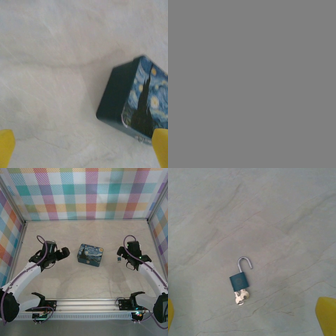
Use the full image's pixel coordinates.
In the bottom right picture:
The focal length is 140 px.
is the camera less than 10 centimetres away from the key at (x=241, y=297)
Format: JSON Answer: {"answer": false}
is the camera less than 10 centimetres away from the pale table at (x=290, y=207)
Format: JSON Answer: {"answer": false}
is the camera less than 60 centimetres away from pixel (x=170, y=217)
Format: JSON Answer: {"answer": true}
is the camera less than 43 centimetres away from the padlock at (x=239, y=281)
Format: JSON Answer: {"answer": true}
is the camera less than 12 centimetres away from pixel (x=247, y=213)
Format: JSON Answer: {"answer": false}
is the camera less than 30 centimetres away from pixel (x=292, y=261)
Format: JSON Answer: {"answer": true}
